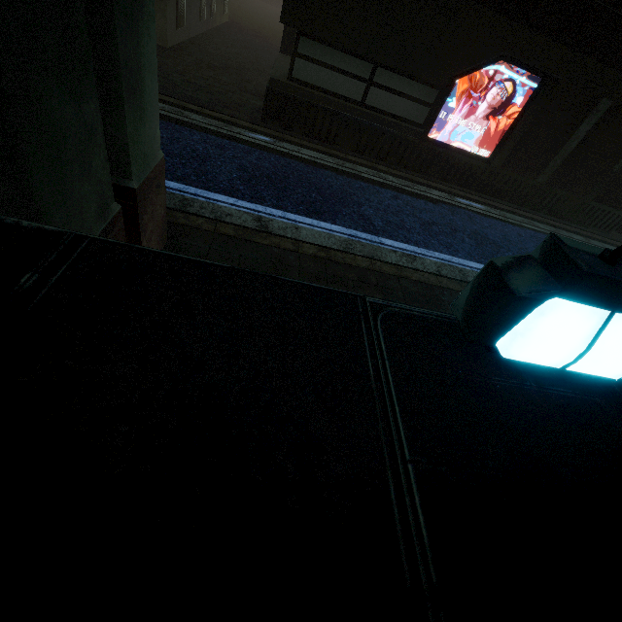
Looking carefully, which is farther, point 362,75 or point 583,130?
point 583,130

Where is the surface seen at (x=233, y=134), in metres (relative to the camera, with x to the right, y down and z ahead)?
(-1.77, -4.04, 7.12)

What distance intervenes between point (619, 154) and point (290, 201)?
992 centimetres

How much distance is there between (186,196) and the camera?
191 inches

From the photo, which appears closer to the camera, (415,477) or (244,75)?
(415,477)

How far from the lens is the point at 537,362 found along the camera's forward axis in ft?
3.59

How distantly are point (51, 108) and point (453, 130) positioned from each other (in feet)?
30.6

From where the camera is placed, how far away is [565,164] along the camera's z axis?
8.99m

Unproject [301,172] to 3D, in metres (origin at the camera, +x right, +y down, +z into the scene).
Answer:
(-0.20, -3.03, 6.81)

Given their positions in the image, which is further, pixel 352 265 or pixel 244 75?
pixel 244 75

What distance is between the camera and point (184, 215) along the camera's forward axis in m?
4.49

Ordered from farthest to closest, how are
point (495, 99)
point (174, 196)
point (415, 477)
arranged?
point (495, 99) → point (174, 196) → point (415, 477)

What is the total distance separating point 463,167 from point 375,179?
10.2 ft

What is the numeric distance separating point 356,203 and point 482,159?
495 cm

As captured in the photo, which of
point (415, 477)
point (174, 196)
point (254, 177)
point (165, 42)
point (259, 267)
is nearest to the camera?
point (415, 477)

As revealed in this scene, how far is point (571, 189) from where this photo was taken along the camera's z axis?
9.52 metres

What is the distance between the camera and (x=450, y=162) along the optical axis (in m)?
8.91

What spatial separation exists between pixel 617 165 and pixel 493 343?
12234 millimetres

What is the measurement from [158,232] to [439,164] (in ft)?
27.3

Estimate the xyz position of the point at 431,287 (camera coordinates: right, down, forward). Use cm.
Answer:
(202, -40, 519)

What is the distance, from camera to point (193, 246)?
13.6 ft

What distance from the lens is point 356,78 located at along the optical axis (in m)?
7.71

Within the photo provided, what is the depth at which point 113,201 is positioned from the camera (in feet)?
7.95
